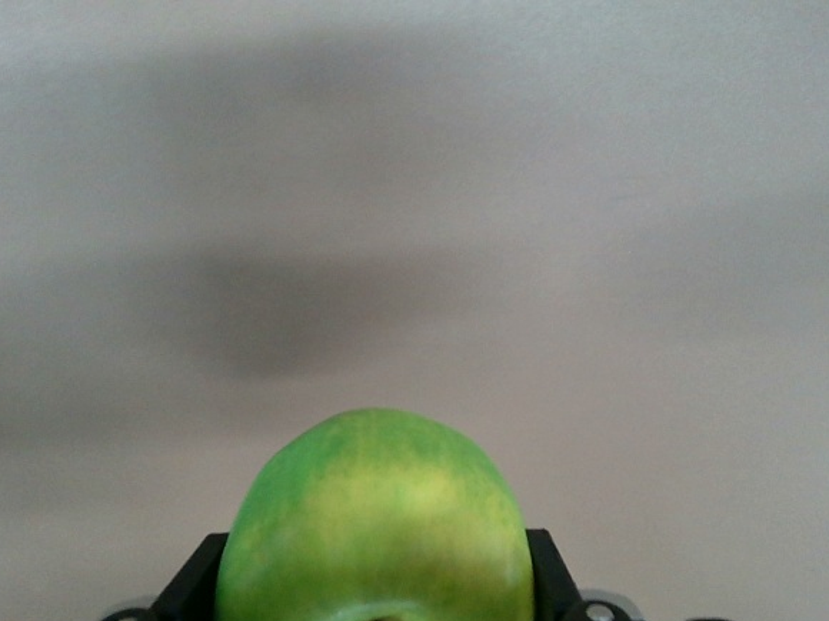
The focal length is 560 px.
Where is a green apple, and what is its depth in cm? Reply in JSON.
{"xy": [378, 564], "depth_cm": 11.2}
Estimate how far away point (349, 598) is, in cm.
11.1
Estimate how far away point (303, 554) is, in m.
0.11
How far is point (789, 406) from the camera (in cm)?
38.1
